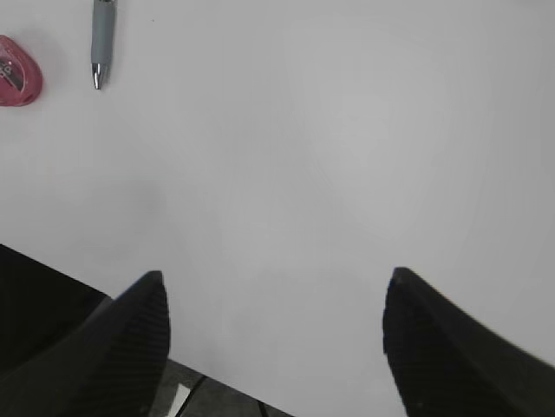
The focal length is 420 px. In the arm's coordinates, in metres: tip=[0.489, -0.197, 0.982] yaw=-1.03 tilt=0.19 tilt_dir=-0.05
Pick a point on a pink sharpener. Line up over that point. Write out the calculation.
Pink sharpener: at (17, 73)
Where the gripper would land: (240, 157)
Error right in the picture: about -0.136 m
Error up in the picture: about 0.057 m
Picture right, in the arm's axes = (cos(yaw), sin(yaw)) = (cos(-1.03), sin(-1.03)) = (0.515, -0.857)
Picture up, in the arm's axes = (-sin(yaw), cos(yaw)) = (0.857, 0.515)
Move = error right * picture right + error up * picture up = -0.136 * (0.515, -0.857) + 0.057 * (0.857, 0.515) = (-0.021, 0.146) m
Goal = tip + move = (0.489, -0.197) + (-0.021, 0.146) = (0.468, -0.051) m
Distance to move = sqrt((-0.021)^2 + 0.146^2) = 0.148 m
Lined up before moving (within 0.02 m)? 0.148 >= 0.02, so no
